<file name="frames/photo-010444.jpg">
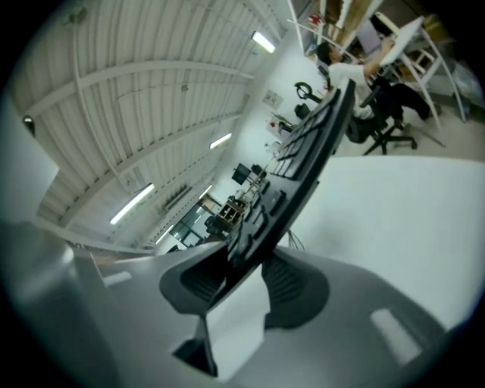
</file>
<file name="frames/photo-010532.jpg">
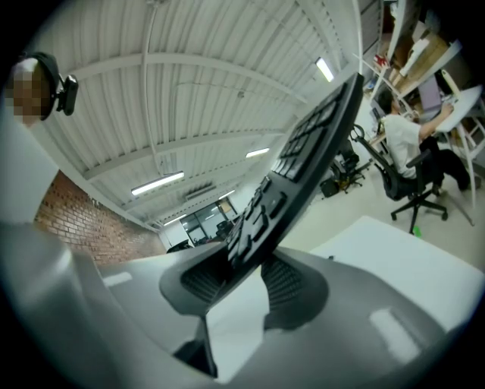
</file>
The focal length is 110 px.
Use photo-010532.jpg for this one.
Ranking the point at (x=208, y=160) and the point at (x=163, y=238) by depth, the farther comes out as the point at (x=163, y=238).
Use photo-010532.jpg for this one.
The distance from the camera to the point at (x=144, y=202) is 2.63 meters.
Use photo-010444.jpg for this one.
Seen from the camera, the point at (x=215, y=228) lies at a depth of 2.70 meters.
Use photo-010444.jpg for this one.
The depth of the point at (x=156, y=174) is 2.51 meters.
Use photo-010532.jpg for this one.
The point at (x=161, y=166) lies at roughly 2.27 meters from the camera.
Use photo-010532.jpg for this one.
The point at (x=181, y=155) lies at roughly 2.42 meters from the camera.
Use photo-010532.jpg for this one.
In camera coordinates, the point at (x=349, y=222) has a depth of 1.34 meters.
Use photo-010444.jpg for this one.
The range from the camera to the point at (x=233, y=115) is 3.64 meters.
